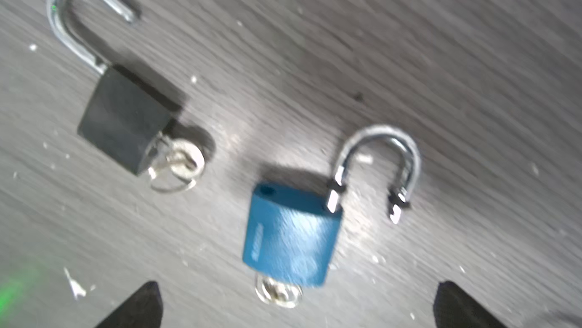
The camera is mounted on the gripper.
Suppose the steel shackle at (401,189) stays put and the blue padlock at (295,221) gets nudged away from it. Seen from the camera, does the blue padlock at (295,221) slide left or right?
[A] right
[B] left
[B]
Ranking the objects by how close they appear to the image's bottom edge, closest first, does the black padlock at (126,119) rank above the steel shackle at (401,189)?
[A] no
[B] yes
[A]
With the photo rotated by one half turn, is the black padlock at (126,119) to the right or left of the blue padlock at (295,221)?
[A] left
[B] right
[B]
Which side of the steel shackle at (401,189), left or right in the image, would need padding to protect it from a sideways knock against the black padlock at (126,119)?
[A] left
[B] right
[A]
